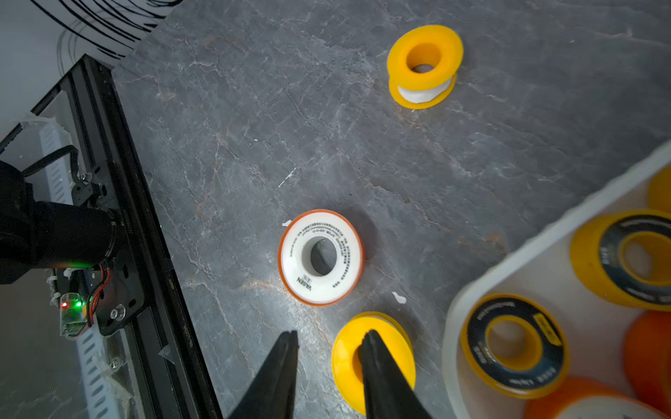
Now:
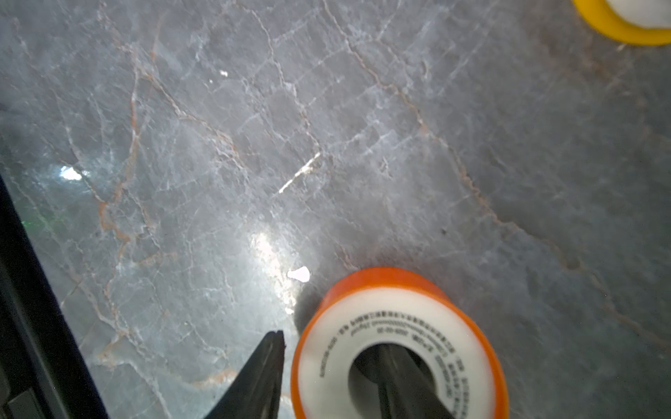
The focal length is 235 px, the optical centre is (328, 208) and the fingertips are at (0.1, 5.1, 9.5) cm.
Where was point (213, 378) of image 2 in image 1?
[245, 284]
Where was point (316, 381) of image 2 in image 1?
[288, 259]
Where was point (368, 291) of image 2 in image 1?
[309, 215]
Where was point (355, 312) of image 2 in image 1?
[304, 225]
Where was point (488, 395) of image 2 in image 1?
[358, 253]
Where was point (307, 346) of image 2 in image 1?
[284, 242]
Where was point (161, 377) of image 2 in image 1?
[219, 288]
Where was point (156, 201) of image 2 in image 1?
[223, 199]
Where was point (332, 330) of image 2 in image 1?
[295, 234]
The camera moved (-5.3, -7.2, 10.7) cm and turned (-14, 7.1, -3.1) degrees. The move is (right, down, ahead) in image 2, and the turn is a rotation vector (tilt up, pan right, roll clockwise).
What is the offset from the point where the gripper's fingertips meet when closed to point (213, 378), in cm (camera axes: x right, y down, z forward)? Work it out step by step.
In image 1: (245, 284)
Lens distortion: small
Corrected for the turn = (245, 284) rotated by (14, -7.1, 3.1) degrees = (213, 221)
Shift in y = 221 - 378 = -157 px
Pixels from centre = 221 - 208 = 13 px
Depth = (focal length × move down - pixels from centre × move ahead) / shift = (235 × (-7.2) - 13 × 10.7) / (-157) = (-1692 - 139.1) / (-157) = -1831.1 / (-157) = 11.7 cm
Right of the camera ≈ -5.7 cm
Down from the camera ≈ 7.9 cm
Offset = (right, down, depth) - fingertips = (-5.7, 7.9, 11.7) - (0.1, 5.1, 9.5) = (-5.8, 2.8, 2.2) cm
Would the fingertips close on that exact spot? no
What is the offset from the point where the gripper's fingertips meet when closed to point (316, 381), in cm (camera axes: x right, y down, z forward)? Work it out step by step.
In image 1: (288, 259)
Lens distortion: small
Corrected for the turn = (288, 259) rotated by (14, -7.1, 3.1) degrees = (257, 198)
Shift in y = 198 - 381 = -183 px
Pixels from centre = 198 - 208 = -10 px
Depth = (focal length × move down - pixels from centre × move ahead) / shift = (235 × (-7.2) - (-10) × 10.7) / (-183) = (-1692 - (-107)) / (-183) = -1585 / (-183) = 8.7 cm
Right of the camera ≈ -0.4 cm
Down from the camera ≈ 5.9 cm
Offset = (right, down, depth) - fingertips = (-0.4, 5.9, 8.7) - (0.1, 5.1, 9.5) = (-0.5, 0.8, -0.8) cm
Would the fingertips close on that exact spot? yes
